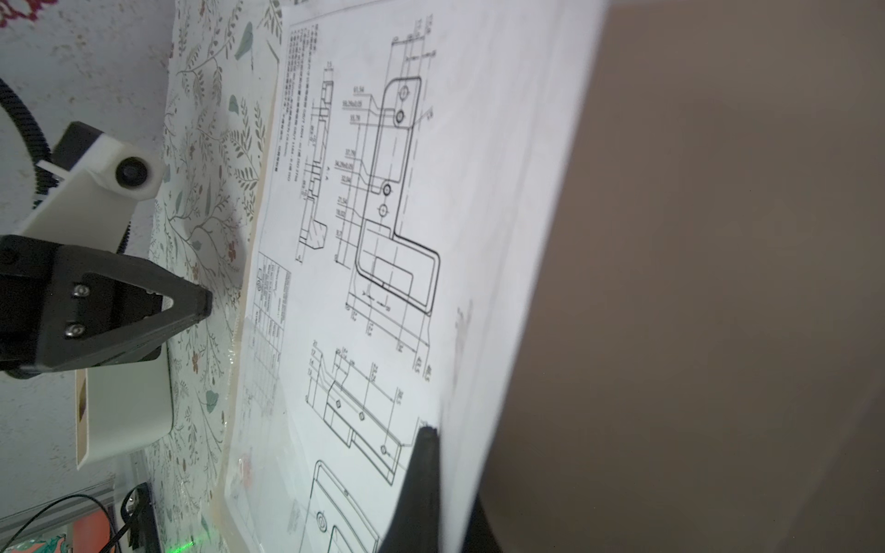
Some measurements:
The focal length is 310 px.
Q1. If the gripper's fingertips are the origin and the axes are the camera's (x right, y down, z forward), what are the line drawing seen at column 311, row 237's coordinates in centimetres?
A1. (-5.9, -6.5, 5.2)

